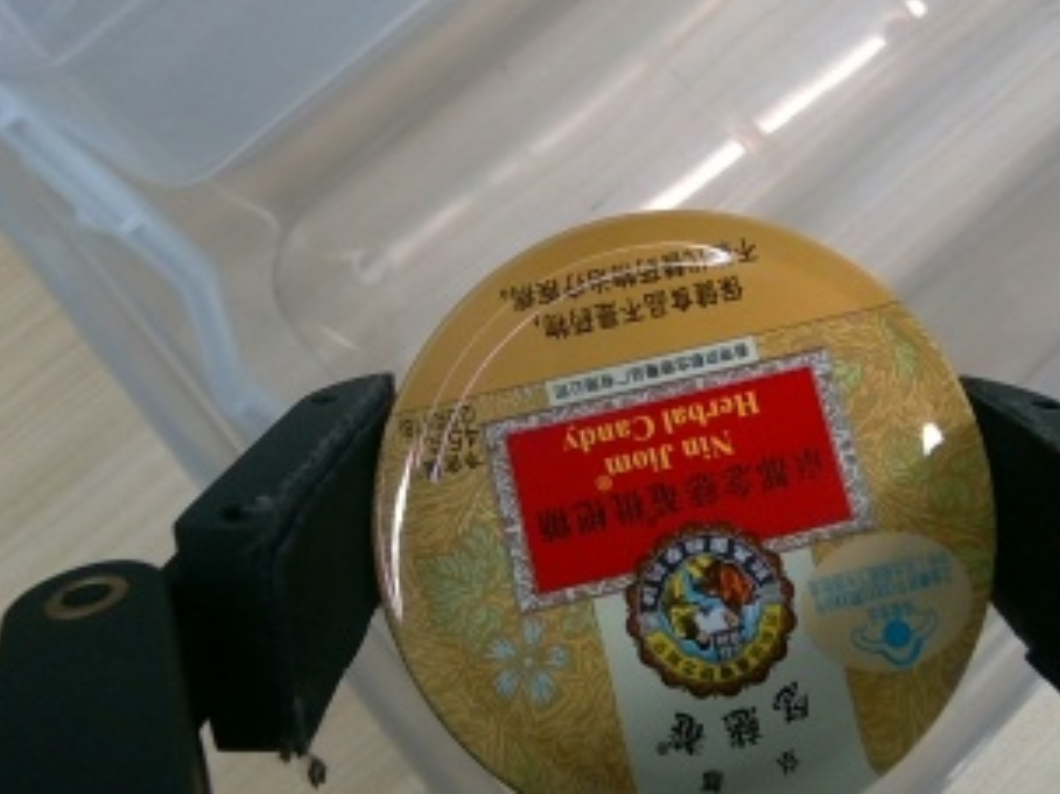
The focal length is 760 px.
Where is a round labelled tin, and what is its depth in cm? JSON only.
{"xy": [683, 536], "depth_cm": 8.0}
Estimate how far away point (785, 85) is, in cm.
22.6
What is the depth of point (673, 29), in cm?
23.1
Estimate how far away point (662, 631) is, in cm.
7.8
